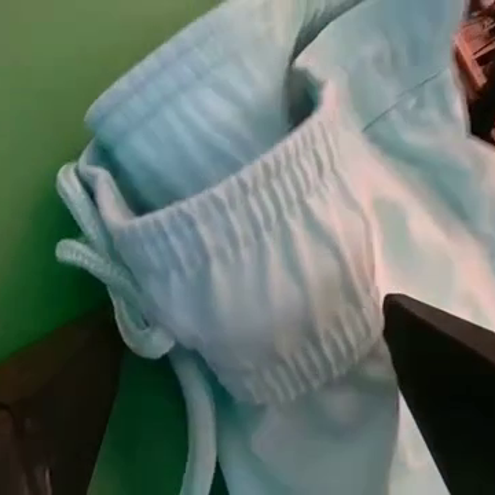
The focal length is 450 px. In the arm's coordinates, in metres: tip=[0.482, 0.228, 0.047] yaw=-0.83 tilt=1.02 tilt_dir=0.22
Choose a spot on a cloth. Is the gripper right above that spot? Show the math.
Cloth: at (285, 191)
Spot straight below the gripper: (247, 324)
Offset right in the picture ≈ -0.009 m, ignoring height (the point only appears right of the landing spot because of the viewpoint)
Offset up in the picture ≈ 0.023 m
Picture right, in the arm's axes = (cos(yaw), sin(yaw)) = (cos(-0.83), sin(-0.83)) = (0.675, -0.738)
Picture up, in the arm's axes = (-sin(yaw), cos(yaw)) = (0.738, 0.675)
Move = offset right × picture right + offset up × picture up = -0.009 × (0.675, -0.738) + 0.023 × (0.738, 0.675) = (0.011, 0.022) m
New position = tip + move = (0.482, 0.228) + (0.011, 0.022) = (0.493, 0.250) m
Length of the move = √(0.011² + 0.022²) = 0.025 m
Lined up (within 0.02 m)? 0.025 ≥ 0.02, so no
